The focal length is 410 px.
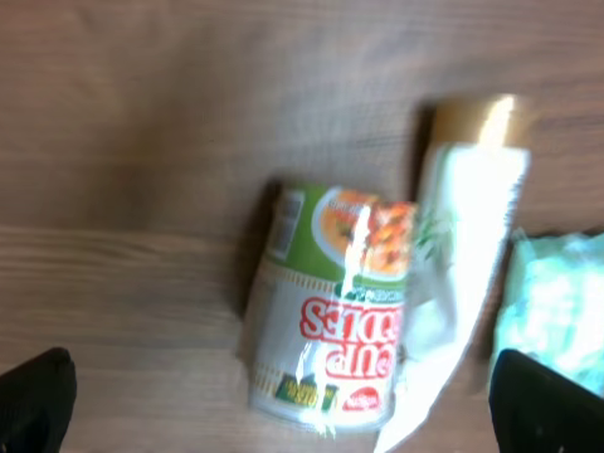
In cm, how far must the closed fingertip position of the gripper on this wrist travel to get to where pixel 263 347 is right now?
9.4

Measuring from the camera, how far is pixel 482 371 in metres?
0.291

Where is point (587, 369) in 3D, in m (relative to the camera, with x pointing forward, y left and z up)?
(0.257, -0.173, -0.087)

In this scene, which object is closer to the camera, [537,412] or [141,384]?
[537,412]

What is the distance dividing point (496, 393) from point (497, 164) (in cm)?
14.3

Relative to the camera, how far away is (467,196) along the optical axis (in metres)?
0.207

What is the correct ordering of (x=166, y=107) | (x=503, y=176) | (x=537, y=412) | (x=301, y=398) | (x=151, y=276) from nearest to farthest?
(x=537, y=412)
(x=301, y=398)
(x=503, y=176)
(x=166, y=107)
(x=151, y=276)

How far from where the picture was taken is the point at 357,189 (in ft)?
0.819

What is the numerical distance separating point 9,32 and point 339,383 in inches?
9.70

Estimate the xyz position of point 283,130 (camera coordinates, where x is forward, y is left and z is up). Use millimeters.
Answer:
(236, 11, 56)

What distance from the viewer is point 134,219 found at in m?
0.240

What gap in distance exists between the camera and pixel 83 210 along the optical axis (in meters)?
0.235

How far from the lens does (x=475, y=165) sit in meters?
0.204

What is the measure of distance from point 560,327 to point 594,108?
132mm

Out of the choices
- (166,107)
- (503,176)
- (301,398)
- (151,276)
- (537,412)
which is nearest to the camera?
(537,412)

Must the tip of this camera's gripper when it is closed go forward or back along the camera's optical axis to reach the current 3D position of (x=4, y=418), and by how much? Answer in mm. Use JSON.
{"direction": "back", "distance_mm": 26}

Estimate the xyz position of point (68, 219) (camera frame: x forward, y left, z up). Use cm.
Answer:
(23.6, 14.0, 0.4)

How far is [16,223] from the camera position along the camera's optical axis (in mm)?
233

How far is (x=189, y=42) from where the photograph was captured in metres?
0.219

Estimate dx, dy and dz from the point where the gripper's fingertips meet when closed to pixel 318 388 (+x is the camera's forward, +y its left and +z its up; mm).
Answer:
(84, -14, -37)

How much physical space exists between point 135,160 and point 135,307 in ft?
0.305

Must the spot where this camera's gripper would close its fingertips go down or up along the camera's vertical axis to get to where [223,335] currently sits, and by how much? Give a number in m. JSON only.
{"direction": "down", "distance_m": 0.037}

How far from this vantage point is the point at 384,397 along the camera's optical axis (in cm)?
19.4

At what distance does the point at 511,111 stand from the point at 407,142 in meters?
0.059

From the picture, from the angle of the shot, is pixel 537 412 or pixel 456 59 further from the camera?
pixel 456 59

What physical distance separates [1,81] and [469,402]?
1.182ft

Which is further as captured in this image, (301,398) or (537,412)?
(301,398)
